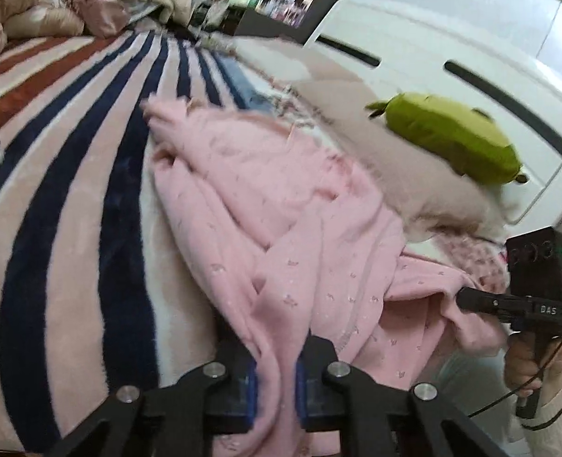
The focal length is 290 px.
**Question:** Find the depth of the green plush toy.
**Answer:** 52.3 centimeters

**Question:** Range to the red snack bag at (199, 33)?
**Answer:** Not in this picture

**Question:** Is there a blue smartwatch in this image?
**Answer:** No

**Question:** How much distance separates the camera from the white headboard at (439, 49)?
**Answer:** 78.3 centimeters

**Question:** Are the camera and point (135, 262) more than 30 centimeters apart?
**Answer:** No

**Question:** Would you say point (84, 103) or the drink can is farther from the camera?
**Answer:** No drink can in this image

